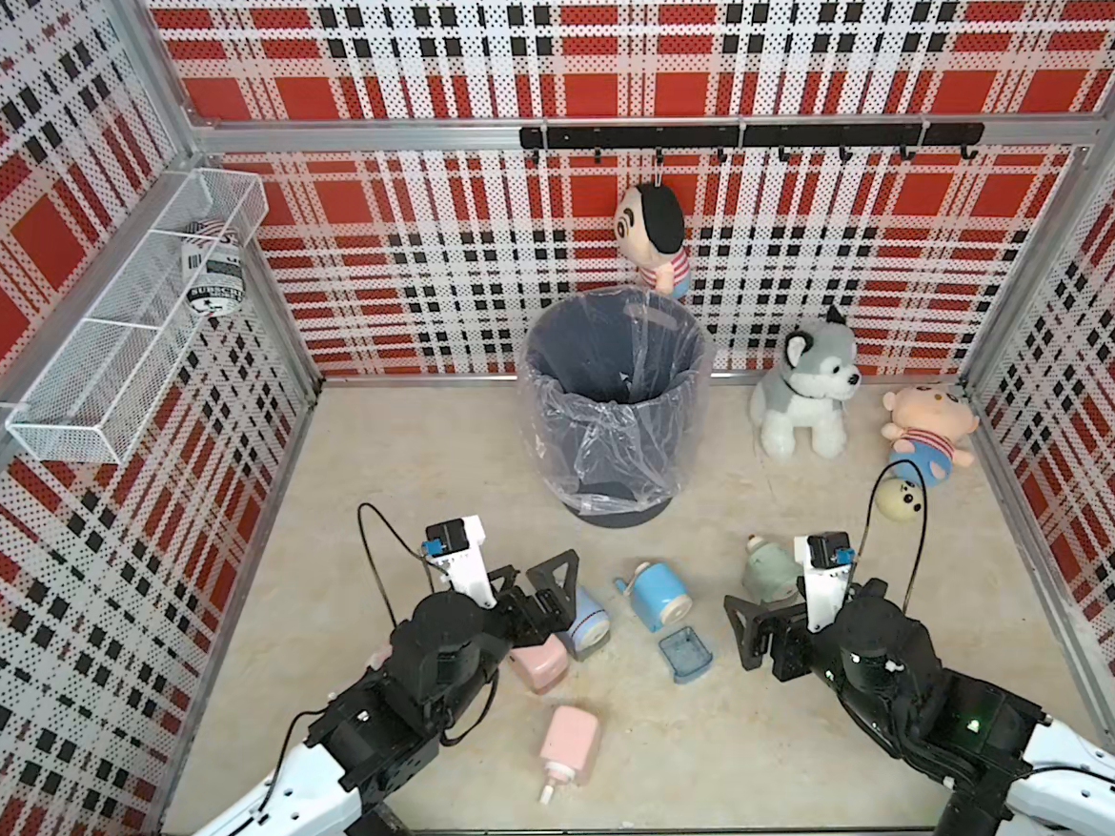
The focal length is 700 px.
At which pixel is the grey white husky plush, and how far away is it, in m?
(809, 391), 1.026 m
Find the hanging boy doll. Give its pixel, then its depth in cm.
(661, 257), 94.6 cm
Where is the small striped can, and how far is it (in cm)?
(214, 281), 77.9 cm
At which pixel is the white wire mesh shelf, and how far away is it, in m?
(167, 287), 0.816 m
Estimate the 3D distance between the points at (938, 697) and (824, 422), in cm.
57.8
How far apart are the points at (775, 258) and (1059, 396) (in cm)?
47.2
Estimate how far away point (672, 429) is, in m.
0.860
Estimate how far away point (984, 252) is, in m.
1.086
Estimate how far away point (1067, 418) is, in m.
1.030
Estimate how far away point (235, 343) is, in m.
1.061
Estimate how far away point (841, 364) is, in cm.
100.5
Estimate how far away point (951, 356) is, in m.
1.241
